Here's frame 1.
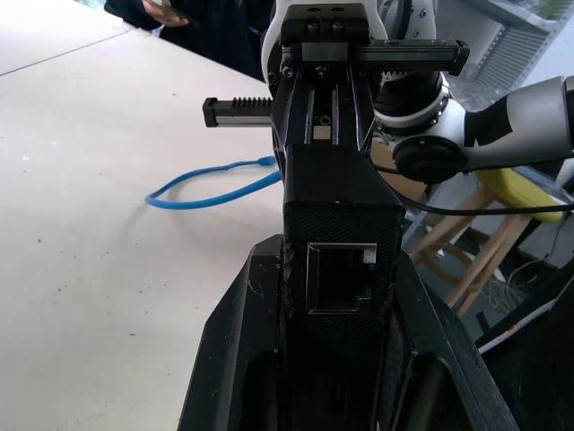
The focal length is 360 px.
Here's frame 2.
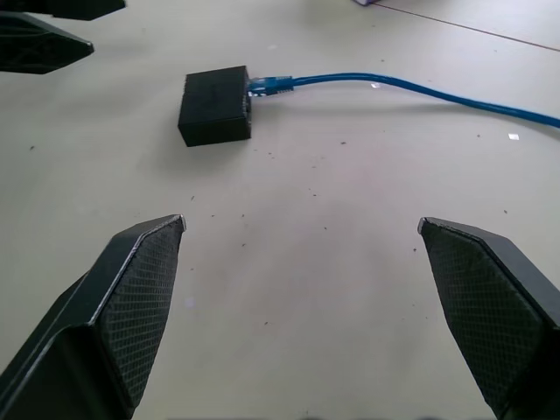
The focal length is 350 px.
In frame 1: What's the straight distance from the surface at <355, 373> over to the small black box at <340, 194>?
Approx. 3.6 cm
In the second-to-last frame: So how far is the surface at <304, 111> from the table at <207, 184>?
Approx. 22.1 cm
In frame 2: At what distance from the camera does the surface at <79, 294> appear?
Approx. 6.2 cm
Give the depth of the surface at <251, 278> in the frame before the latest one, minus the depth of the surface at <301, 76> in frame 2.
-19.0 cm
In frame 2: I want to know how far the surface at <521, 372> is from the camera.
Approx. 6.1 cm
